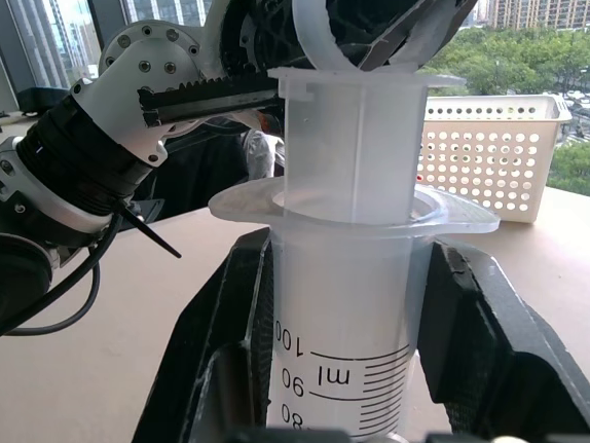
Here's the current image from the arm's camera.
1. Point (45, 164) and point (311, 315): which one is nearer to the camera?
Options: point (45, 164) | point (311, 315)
point (311, 315)
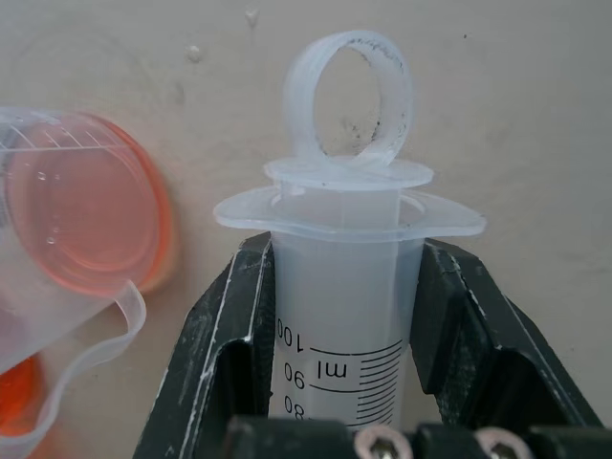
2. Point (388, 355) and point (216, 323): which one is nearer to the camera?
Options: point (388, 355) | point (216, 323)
point (216, 323)
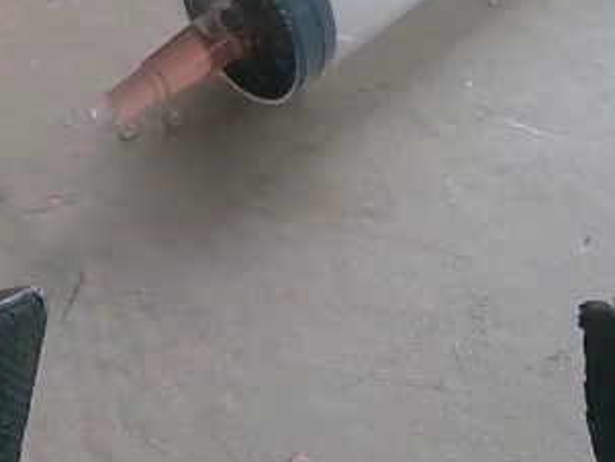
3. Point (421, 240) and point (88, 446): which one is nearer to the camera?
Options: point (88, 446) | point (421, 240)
point (88, 446)
